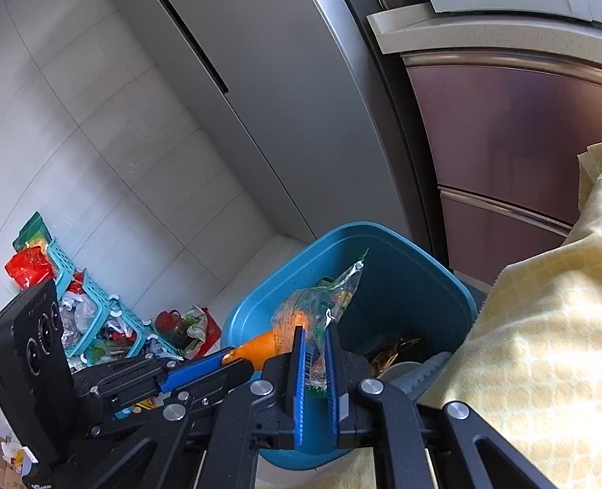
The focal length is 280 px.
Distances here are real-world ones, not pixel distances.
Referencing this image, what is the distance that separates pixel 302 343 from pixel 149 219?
4.119ft

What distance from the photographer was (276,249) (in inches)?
57.71

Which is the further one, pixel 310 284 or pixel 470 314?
pixel 310 284

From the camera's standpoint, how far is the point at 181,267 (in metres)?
1.303

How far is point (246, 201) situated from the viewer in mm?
1401

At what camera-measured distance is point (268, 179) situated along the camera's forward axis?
1.053 meters

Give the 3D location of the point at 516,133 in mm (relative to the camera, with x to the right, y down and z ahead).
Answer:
(363, -200, 344)

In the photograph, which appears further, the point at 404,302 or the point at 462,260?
the point at 462,260

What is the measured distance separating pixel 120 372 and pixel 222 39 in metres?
0.733

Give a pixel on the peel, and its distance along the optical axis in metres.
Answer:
[264, 344], 0.169 metres

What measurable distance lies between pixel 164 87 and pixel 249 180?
60.1cm

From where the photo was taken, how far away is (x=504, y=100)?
318mm

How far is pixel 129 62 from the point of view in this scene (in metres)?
0.841

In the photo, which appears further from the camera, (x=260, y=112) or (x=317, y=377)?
(x=260, y=112)

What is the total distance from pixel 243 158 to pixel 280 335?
103.3 centimetres

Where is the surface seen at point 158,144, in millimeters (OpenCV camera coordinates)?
(-629, -452, 1061)

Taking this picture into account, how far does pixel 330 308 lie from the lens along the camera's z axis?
0.137 meters

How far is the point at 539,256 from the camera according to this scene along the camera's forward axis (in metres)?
0.116
